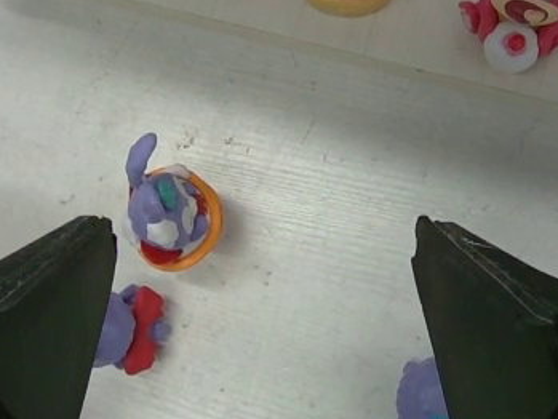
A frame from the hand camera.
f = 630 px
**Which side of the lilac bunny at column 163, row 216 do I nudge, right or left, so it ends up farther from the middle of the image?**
Right

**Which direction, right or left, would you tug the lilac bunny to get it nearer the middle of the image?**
Right

